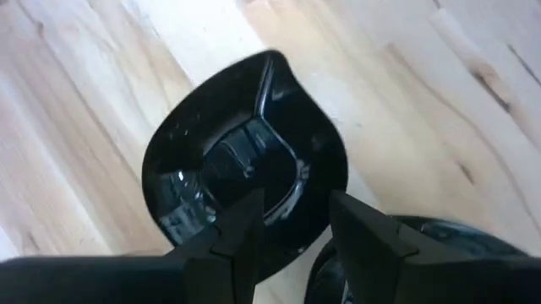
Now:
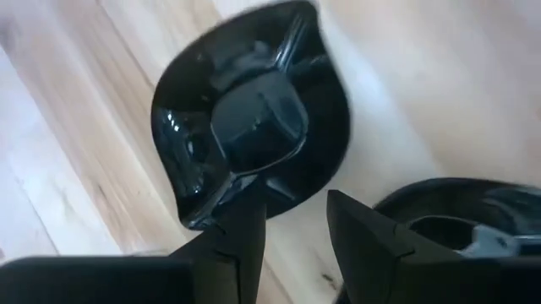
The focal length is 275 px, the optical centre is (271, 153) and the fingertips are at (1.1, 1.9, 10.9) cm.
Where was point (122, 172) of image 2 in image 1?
[60, 217]
